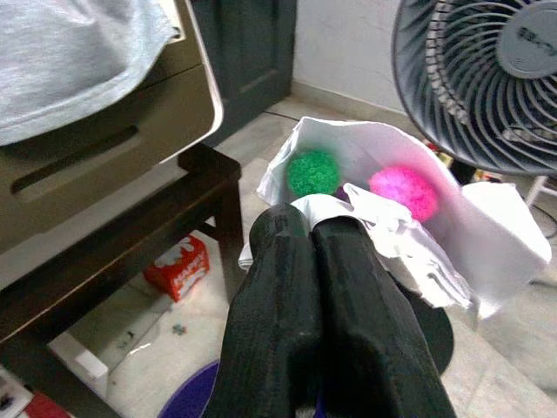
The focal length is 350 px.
| dist the point at <482, 91> to the green pom-pom seen at <312, 172> | 12.5 inches |
| the green pom-pom seen at <312, 172>/the point at <84, 14> closer to camera | the green pom-pom seen at <312, 172> |
| the point at <116, 82> observed depth | 12.1 inches |
| the point at <132, 171> compared to the point at <54, 25>, nearer | the point at <54, 25> |
